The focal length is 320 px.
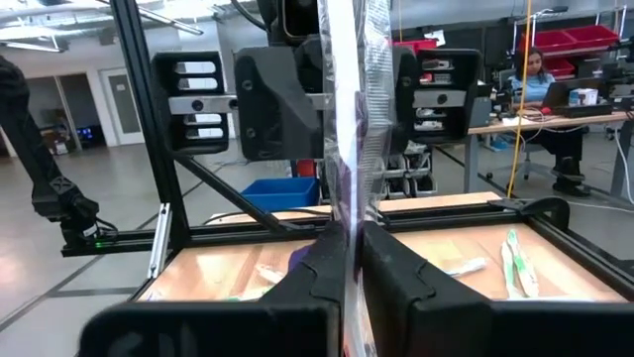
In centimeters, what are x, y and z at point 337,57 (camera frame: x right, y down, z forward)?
(0.6, -3.8, 9.9)

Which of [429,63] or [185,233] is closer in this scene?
[429,63]

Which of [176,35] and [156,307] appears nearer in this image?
[156,307]

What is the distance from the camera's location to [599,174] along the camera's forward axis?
2.782 metres

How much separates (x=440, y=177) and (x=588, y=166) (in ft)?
4.391

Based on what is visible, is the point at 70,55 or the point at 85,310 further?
the point at 70,55

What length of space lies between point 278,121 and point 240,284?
1.489 ft

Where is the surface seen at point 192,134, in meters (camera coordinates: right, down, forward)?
(-0.076, -0.027, 0.191)

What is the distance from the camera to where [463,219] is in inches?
25.73

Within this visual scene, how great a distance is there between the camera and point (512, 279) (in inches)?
18.75

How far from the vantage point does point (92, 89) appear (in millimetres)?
5020

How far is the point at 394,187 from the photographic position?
7.622 ft

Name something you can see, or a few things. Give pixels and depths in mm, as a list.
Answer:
- desk (540,122): 2061 mm

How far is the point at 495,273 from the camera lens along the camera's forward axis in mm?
502

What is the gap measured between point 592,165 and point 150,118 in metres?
3.773

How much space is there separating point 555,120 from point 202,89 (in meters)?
2.527

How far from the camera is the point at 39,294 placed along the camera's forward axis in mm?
2127

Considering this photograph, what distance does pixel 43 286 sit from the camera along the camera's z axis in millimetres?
2219
